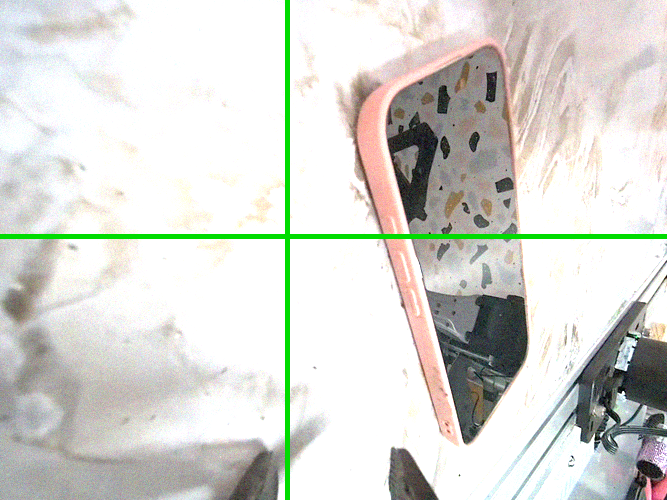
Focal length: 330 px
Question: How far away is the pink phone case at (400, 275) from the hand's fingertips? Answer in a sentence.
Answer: I estimate 2.4 in.

